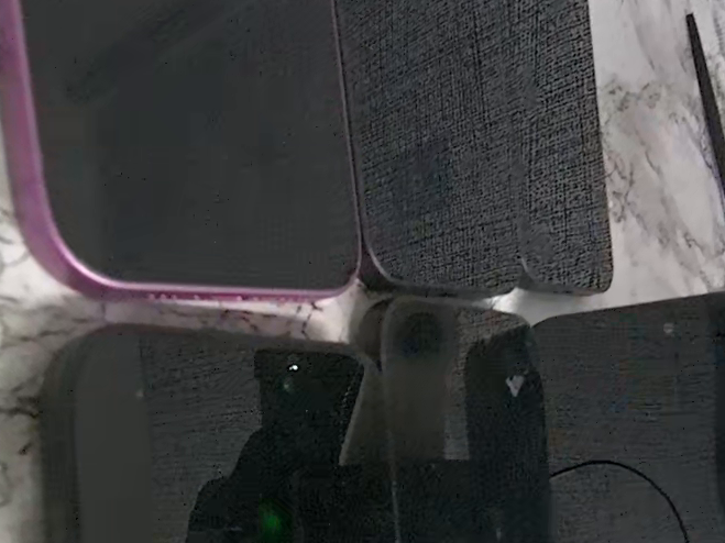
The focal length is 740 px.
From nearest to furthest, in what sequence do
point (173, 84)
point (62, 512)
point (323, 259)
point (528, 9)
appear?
point (62, 512)
point (173, 84)
point (323, 259)
point (528, 9)

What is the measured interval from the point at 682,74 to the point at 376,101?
29.4 cm

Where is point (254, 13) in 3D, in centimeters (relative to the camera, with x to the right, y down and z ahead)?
(-2.0, -4.3, 15.0)

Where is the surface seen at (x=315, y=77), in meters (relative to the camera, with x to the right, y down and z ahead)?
(-0.009, -0.035, 0.160)

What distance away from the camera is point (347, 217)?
0.526ft

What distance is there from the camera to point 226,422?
12.1 centimetres

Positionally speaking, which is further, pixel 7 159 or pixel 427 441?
pixel 427 441

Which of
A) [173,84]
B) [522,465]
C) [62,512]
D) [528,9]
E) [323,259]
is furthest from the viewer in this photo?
[528,9]

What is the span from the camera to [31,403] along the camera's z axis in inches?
4.20

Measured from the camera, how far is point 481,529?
172 millimetres

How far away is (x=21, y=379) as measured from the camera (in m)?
0.107

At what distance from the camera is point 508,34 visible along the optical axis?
0.237m

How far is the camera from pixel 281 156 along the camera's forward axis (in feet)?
0.485

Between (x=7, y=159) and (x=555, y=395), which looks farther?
(x=555, y=395)

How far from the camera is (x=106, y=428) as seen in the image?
0.104 metres

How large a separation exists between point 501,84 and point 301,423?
5.11 inches

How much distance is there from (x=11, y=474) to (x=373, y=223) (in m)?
0.092

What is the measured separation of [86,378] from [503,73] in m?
0.163

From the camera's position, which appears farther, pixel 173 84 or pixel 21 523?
pixel 173 84

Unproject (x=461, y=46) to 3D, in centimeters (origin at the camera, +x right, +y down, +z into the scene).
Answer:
(2.7, -5.4, 21.4)

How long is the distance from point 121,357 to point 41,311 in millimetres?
14

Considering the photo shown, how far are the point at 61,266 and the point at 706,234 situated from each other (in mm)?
376

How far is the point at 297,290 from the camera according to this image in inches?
5.69
